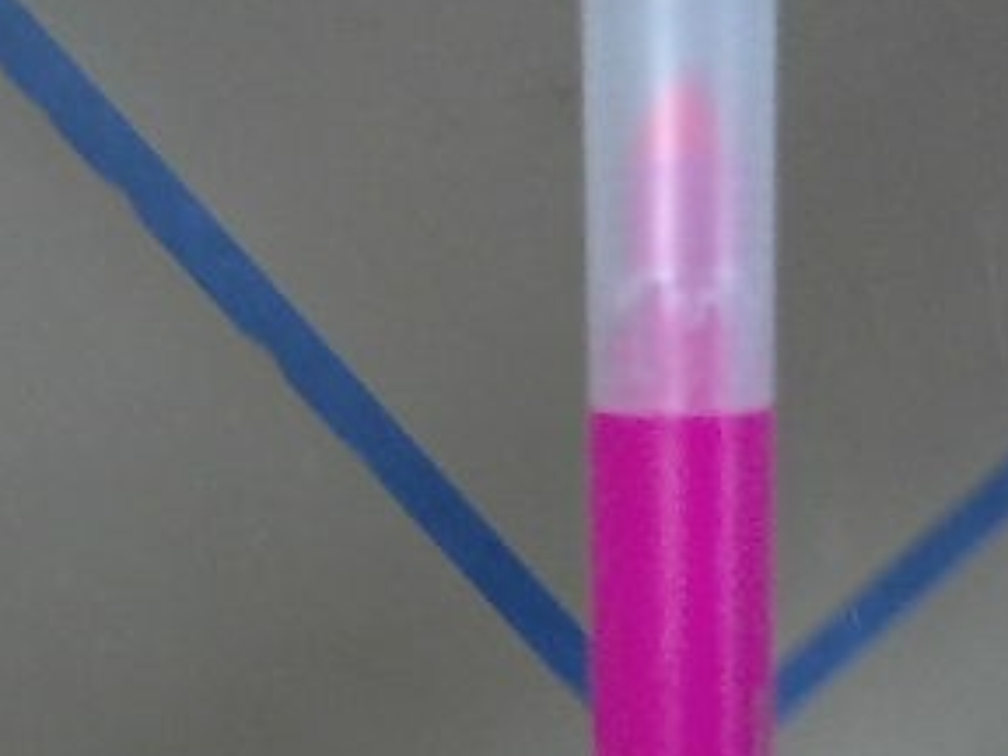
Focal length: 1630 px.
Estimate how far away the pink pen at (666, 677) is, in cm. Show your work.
Actual size ≈ 1.6 cm
Edges: (593, 677), (768, 677)
Size in the image = 768 - 593 = 175 px
Depth = focal length * actual size / size in the image = 1630 * 1.6 / 175 = 14.9 cm
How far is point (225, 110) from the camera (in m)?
0.281
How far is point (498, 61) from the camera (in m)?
0.286
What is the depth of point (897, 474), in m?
0.317
